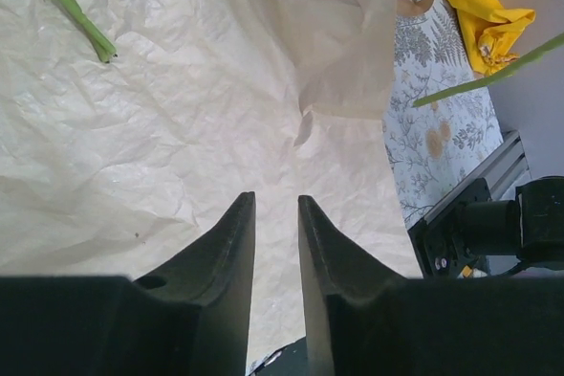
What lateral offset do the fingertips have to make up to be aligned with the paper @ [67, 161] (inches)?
Left: 4.5 inches.
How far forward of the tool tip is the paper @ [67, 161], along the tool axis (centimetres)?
Around 5.4 centimetres.
